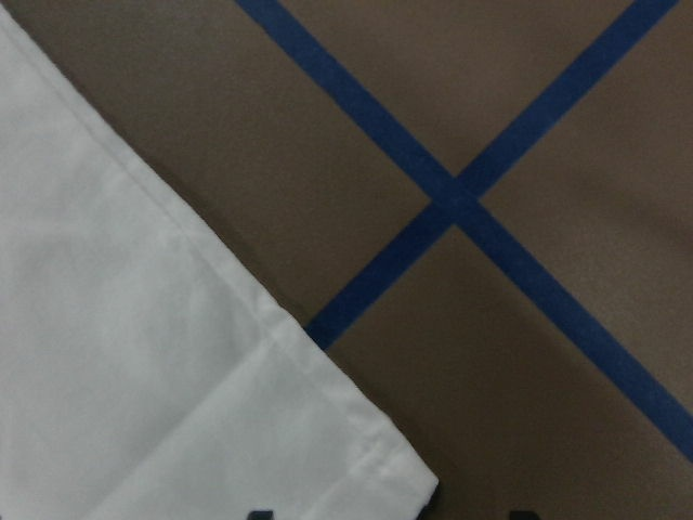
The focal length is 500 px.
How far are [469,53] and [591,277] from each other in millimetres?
82

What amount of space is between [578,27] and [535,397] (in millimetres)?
119

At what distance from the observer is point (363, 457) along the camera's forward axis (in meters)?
0.15

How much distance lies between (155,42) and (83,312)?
93 mm

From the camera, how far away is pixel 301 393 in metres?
0.16

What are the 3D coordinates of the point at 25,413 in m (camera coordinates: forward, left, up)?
(0.163, 0.105, -0.051)

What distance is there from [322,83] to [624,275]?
114mm

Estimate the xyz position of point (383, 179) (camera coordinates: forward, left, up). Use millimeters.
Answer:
(162, -12, 26)

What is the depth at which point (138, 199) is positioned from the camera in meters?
0.16

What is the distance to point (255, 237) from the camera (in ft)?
0.54

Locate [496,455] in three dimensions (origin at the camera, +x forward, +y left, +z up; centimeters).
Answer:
(15.6, -4.6, -6.1)

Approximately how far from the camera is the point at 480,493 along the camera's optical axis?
155 mm

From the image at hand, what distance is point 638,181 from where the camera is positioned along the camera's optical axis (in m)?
0.16

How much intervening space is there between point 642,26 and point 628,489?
0.15m

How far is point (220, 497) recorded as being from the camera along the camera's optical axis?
157 millimetres

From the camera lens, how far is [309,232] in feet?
0.53

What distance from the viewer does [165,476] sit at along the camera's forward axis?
0.518 feet

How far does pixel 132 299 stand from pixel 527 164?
13.4cm
